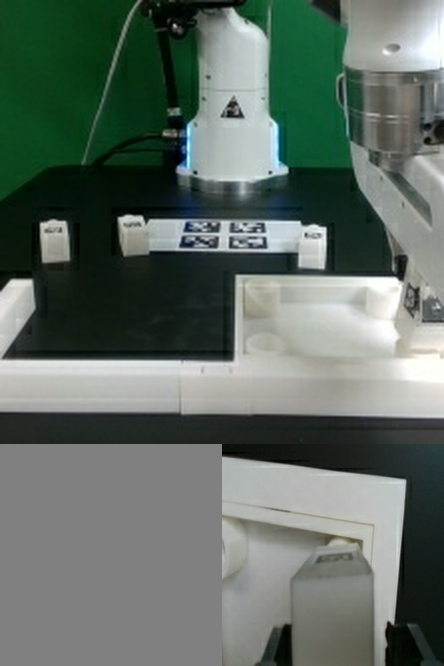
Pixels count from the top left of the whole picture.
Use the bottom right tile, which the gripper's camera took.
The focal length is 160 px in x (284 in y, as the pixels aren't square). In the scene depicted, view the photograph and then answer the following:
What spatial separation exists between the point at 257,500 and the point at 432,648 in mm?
179

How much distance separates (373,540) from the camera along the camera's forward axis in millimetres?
122

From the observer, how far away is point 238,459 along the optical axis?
0.431 feet

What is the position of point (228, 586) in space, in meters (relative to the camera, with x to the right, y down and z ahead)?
(-0.118, 0.021, 0.174)

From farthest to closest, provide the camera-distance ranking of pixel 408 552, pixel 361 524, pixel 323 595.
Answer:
pixel 408 552, pixel 361 524, pixel 323 595

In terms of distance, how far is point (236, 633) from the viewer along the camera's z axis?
17.9cm

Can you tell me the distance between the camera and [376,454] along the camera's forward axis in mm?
141

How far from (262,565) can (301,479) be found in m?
0.076

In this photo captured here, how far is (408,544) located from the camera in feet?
0.476

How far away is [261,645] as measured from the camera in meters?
0.176

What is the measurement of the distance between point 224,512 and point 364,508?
0.401ft

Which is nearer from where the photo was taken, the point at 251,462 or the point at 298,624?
the point at 298,624

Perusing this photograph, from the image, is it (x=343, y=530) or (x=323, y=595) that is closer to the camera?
(x=323, y=595)

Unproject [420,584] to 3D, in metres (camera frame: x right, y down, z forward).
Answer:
(0.081, 0.016, 0.147)

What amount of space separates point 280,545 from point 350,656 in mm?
114

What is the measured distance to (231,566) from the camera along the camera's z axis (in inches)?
5.81

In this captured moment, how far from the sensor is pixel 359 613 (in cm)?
6.9
